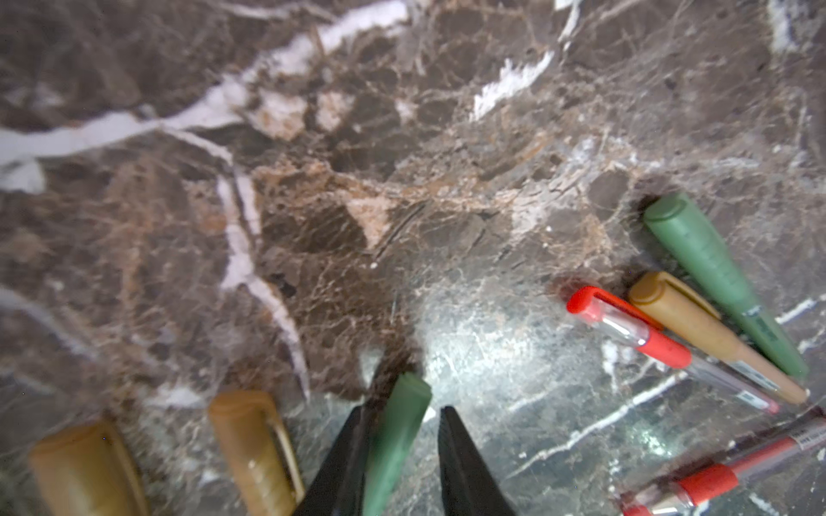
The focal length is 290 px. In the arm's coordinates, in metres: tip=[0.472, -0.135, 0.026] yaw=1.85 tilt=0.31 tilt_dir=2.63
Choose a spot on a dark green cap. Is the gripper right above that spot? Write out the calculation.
Dark green cap: at (398, 429)
Where the gripper would land: (404, 420)
Gap right in the picture ≈ -0.002 m
Gap up in the picture ≈ -0.001 m
Picture right, in the arm's axes = (cos(yaw), sin(yaw)) = (cos(1.85), sin(1.85)) = (-0.276, 0.961)
Picture up, in the arm's axes = (-sin(yaw), cos(yaw)) = (-0.961, -0.276)
Move = gap right × picture right + gap up × picture up = -0.002 × (-0.276, 0.961) + (-0.001) × (-0.961, -0.276) = (0.002, -0.002) m
New position = tip + move = (0.472, -0.135) + (0.002, -0.002) = (0.474, -0.137) m
Distance to move = √(0.002² + (-0.002)²) = 0.003 m
Lined up (within 0.02 m)? 0.003 < 0.02, so yes
